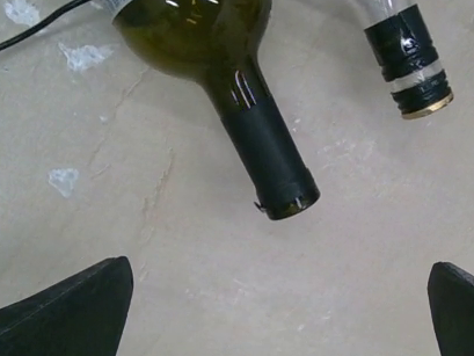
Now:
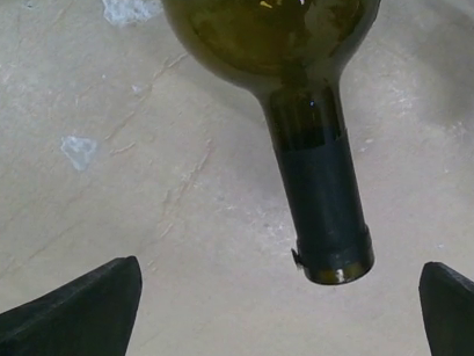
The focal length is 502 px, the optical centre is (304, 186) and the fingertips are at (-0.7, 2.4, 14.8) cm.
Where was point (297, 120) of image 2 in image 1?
[231, 91]
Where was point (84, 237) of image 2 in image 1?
[80, 256]
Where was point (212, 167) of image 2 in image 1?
[177, 171]
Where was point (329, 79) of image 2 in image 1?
[247, 52]
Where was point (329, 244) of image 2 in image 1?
[280, 180]
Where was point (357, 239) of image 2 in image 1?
[301, 176]
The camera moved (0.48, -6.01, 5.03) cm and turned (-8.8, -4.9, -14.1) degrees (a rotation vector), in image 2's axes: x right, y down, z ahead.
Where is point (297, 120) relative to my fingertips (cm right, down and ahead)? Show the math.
Match in image 1: (231, 91)
Lens distortion: small
Corrected for the turn = (231, 91) rotated by (8.8, 4.9, 14.1) degrees = (308, -1)
Disparity in y = -1 - 120 = -121 px
Pixels from centre = -1 - 186 = -187 px
Depth = (focal length * move down - pixels from centre * move ahead) / disparity = (502 * (-6.01) - (-187) * 5.03) / (-121) = (-3017.02 - (-940.61)) / (-121) = -2076.41 / (-121) = 17.2 cm
Right of the camera = (x - centre x) * depth / focal length = (297 - 304) * 17.2 / 502 = -0.2 cm
Down from the camera = (y - centre y) * depth / focal length = (120 - 186) * 17.2 / 502 = -2.3 cm
Offset = (right, down, depth) - fingertips = (-0.2, -2.3, 17.2) - (-0.7, 2.4, 14.8) = (0.5, -4.7, 2.4) cm
Between the fingers? no
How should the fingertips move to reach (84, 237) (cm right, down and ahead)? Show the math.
Match in image 1: (80, 256)
Lens distortion: small
Corrected for the turn = (80, 256) rotated by (8.8, 4.9, 14.1) degrees = (129, 129)
Disparity in y = 129 - 237 = -108 px
Pixels from centre = 129 - 186 = -57 px
Depth = (focal length * move down - pixels from centre * move ahead) / disparity = (502 * (-6.01) - (-57) * 5.03) / (-108) = (-3017.02 - (-286.71)) / (-108) = -2730.31 / (-108) = 25.3 cm
Right of the camera = (x - centre x) * depth / focal length = (84 - 304) * 25.3 / 502 = -11.1 cm
Down from the camera = (y - centre y) * depth / focal length = (237 - 186) * 25.3 / 502 = 2.6 cm
Offset = (right, down, depth) - fingertips = (-11.1, 2.6, 25.3) - (-0.7, 2.4, 14.8) = (-10.4, 0.2, 10.5) cm
Between the fingers? no
